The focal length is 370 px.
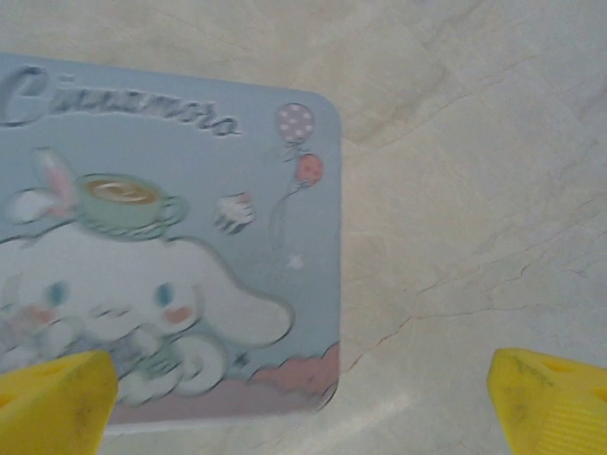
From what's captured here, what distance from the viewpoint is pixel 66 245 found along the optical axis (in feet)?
0.417

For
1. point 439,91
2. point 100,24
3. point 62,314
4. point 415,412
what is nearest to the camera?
point 62,314

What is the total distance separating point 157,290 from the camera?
0.436 feet

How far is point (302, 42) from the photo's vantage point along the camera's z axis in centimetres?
23.7

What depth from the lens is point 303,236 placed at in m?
0.147

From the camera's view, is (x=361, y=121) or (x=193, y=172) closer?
(x=193, y=172)

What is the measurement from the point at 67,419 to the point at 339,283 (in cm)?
9.9

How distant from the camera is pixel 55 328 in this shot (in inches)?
4.90

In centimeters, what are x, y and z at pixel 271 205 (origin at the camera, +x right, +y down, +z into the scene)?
(-1.0, -0.9, 14.5)

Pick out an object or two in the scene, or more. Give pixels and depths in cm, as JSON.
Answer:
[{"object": "white cartoon character", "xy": [123, 270], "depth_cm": 13.1}]

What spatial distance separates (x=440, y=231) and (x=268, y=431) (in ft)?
0.535

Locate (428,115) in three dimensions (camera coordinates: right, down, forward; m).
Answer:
(0.089, -0.078, 0.253)

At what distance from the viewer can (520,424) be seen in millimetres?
82

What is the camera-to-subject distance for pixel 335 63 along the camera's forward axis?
241 mm

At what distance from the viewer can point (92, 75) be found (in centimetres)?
13.4

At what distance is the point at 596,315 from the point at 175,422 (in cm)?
29.7

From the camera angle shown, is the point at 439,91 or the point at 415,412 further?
the point at 439,91

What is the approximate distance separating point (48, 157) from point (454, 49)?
10.29 inches
